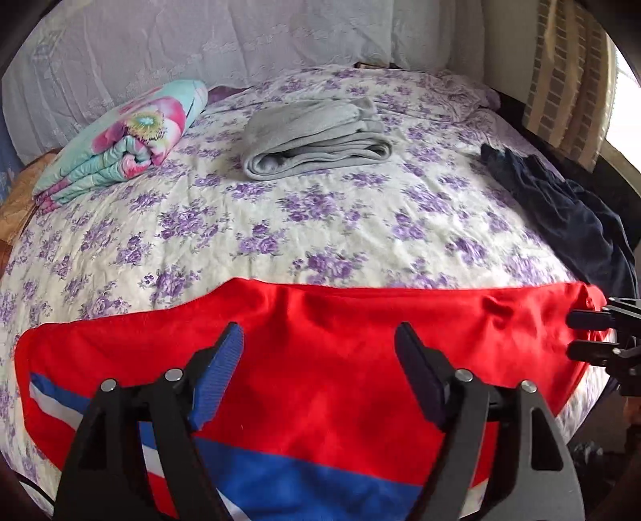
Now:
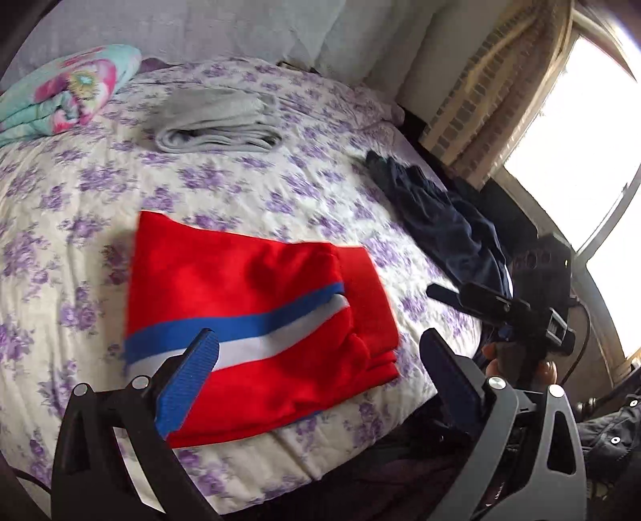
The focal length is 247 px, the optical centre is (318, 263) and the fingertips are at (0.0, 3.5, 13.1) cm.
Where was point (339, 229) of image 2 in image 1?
[480, 252]
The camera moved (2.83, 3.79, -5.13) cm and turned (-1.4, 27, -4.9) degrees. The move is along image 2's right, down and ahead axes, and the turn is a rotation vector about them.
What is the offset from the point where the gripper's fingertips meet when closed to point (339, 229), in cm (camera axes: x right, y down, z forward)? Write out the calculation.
In image 1: (480, 252)
Lens distortion: large, but it has little effect on this depth
Corrected for the turn = (480, 252) rotated by (1.4, -27, 4.9) degrees = (346, 255)
Parallax in y = 255 - 229 = 26 px
Pixels from centre = 255 - 263 = -8 px
Depth = (focal length * move down - pixels from centre * move ahead) / parallax = (247 * 3.79 - (-8) * (-5.13)) / 26 = (936.13 - 41.04) / 26 = 895.09 / 26 = 34.4 cm
Right of the camera = (x - centre x) * depth / focal length = (339 - 318) * 34.4 / 247 = 2.9 cm
Down from the camera = (y - centre y) * depth / focal length = (229 - 263) * 34.4 / 247 = -4.7 cm
Offset = (right, down, depth) - fingertips = (2.9, -4.7, 34.4) - (0.0, 3.5, 13.1) = (2.9, -8.2, 21.3) cm
Between the fingers? no
